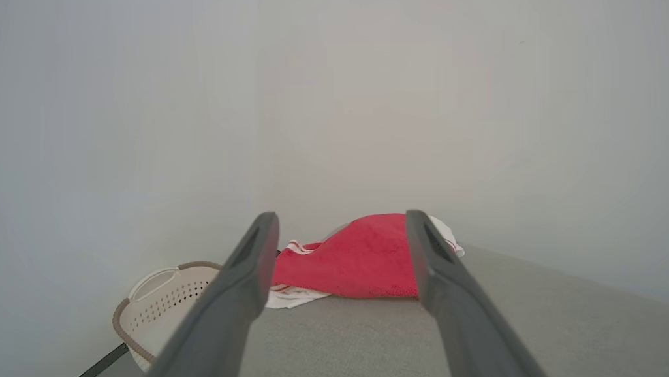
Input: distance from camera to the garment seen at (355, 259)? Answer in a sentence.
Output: The garment seen at (355, 259) sits about 15.8 in away.
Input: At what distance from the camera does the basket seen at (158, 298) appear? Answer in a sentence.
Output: It's about 28.1 in away.
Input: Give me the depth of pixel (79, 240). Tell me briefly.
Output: Maybe 22.5 in.
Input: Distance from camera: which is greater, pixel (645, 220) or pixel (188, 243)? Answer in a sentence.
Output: Pixel (188, 243) lies farther out.
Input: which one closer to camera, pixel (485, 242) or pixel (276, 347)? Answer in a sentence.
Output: The closer one is pixel (276, 347).
